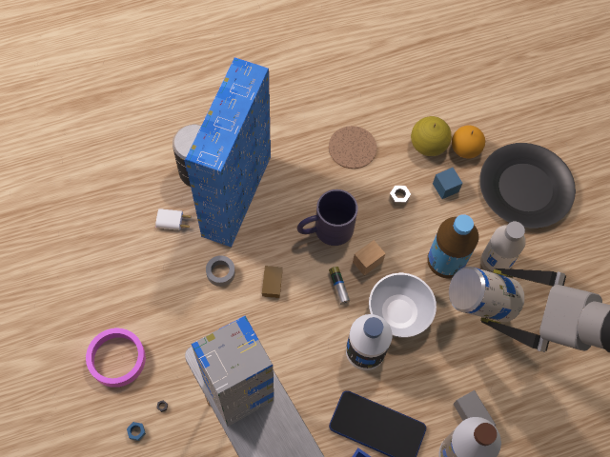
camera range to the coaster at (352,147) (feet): 5
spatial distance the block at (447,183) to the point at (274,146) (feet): 1
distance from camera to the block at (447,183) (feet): 5
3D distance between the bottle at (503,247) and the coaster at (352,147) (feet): 1
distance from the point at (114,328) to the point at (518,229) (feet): 2
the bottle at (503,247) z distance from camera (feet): 5
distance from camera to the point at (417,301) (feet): 5
